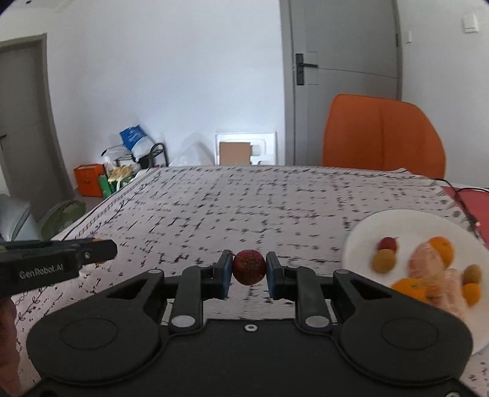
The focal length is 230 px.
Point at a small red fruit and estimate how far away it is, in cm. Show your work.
Position in the image: (248, 262)
Edges: (249, 249), (249, 285)
Span in the image = 285 - 249 = 36 px
Physical span ≈ 2.0 cm
Depth = focal length * physical span / span in the image = 230 * 2.0 / 36 = 12.8 cm
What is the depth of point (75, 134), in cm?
192.2
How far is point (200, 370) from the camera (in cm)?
3.9
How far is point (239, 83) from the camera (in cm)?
150.9
